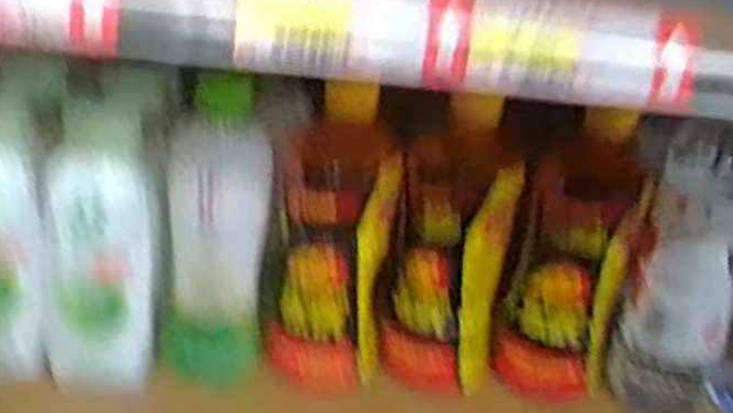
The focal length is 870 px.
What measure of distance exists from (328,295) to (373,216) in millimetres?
57

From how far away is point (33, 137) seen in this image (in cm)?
48.3

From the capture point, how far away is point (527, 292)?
53.1 centimetres

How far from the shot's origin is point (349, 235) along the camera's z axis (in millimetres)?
499

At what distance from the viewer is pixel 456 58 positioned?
1.166 ft

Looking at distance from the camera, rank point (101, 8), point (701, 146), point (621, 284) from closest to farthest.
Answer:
point (101, 8) < point (701, 146) < point (621, 284)

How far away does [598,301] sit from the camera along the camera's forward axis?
52.3 cm

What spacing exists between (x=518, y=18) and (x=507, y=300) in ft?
0.75

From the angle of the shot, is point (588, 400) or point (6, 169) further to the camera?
point (588, 400)

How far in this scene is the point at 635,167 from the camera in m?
0.48

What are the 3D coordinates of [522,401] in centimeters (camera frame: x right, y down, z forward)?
(9.9, 12.4, 55.7)

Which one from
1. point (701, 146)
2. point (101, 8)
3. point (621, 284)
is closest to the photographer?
point (101, 8)

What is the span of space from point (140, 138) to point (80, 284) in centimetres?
8.5

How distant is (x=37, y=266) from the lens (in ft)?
1.62

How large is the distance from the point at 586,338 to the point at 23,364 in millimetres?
335

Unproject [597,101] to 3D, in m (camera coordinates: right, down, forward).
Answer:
(0.096, -0.044, 0.359)

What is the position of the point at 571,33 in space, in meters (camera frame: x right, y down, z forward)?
(0.083, -0.069, 0.348)

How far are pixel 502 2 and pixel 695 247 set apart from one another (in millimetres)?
221

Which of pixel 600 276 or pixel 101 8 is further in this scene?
pixel 600 276

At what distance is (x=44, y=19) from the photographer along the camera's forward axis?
354 millimetres

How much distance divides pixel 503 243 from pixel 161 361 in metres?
0.21

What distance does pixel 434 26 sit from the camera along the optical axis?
0.35m

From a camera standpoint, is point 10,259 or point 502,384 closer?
point 10,259
